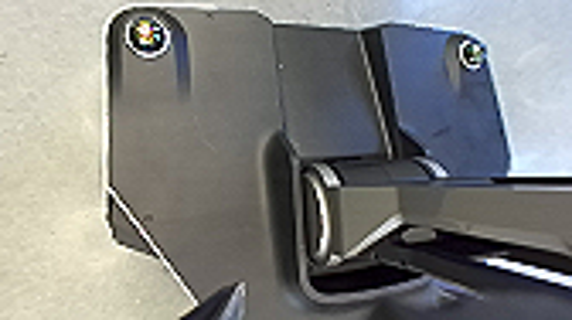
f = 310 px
[request] Depth check: is the spot at [1, 28] in front of the spot at [202, 107] from the camera's point of view?
A. No
B. Yes
[reply] A. No
[request] Which of the spot at [359, 291] and the spot at [335, 56] is at the greater distance from the camera?
A. the spot at [359, 291]
B. the spot at [335, 56]
[reply] B. the spot at [335, 56]
[request] Now find how far the spot at [240, 18] is from the spot at [359, 291].
A. 21.4 cm
B. 40.8 cm
[reply] B. 40.8 cm
[request] What's the distance from my viewpoint to the spot at [240, 18]?
A. 28.9 cm
B. 44.6 cm
[reply] B. 44.6 cm
